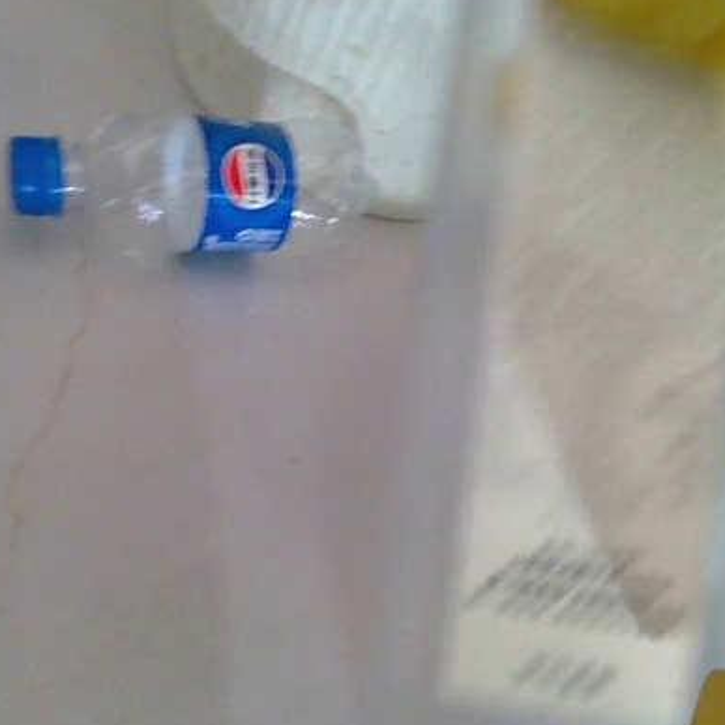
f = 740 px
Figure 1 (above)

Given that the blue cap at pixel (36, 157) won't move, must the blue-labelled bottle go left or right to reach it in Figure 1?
left
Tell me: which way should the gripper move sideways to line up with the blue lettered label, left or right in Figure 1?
left
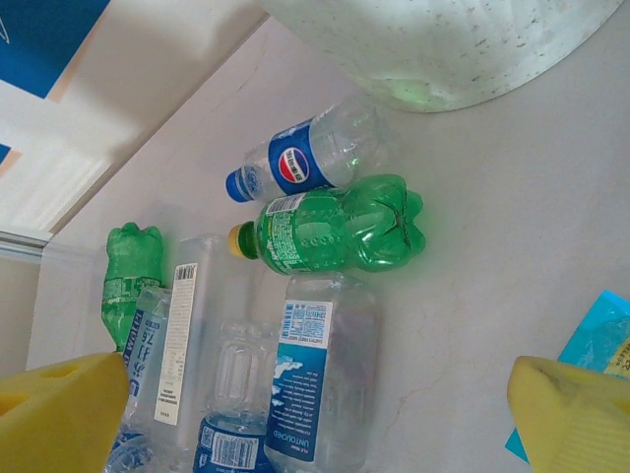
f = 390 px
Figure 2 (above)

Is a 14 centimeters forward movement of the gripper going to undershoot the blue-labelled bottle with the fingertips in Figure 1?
yes
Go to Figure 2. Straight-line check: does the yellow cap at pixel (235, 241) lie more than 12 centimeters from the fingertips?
yes
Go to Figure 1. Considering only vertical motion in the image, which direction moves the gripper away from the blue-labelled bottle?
down
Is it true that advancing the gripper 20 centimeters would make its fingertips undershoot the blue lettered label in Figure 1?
yes
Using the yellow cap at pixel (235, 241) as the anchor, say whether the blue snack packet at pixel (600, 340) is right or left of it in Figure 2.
right
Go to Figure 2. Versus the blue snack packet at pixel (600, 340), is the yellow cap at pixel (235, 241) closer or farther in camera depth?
farther
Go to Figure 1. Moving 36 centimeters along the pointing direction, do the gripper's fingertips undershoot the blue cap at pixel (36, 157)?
no
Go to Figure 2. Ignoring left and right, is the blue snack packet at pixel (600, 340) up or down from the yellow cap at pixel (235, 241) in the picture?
down
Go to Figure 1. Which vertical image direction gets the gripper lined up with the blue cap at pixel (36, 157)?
up
